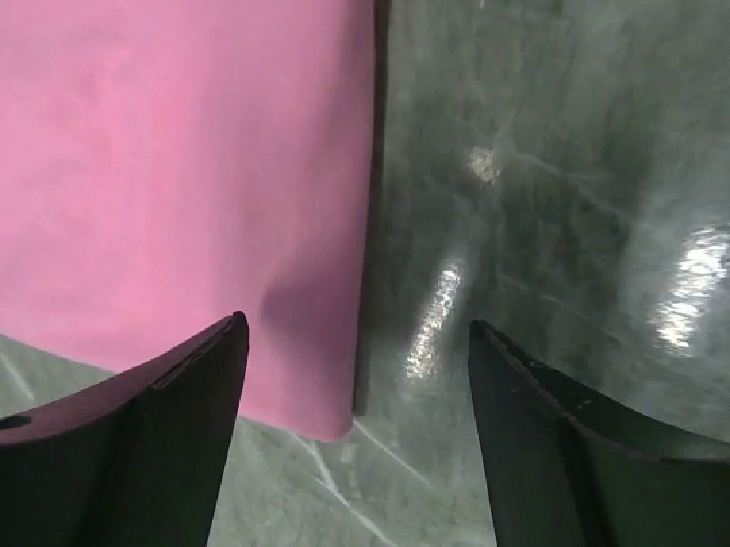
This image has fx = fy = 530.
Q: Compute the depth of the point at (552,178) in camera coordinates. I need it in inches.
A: 5 inches
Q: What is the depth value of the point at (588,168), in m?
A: 0.13 meters
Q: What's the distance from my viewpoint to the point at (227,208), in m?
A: 0.17 meters
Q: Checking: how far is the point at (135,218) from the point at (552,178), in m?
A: 0.14 meters
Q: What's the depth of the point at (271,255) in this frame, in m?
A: 0.17 meters
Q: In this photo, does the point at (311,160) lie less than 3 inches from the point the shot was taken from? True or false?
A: false
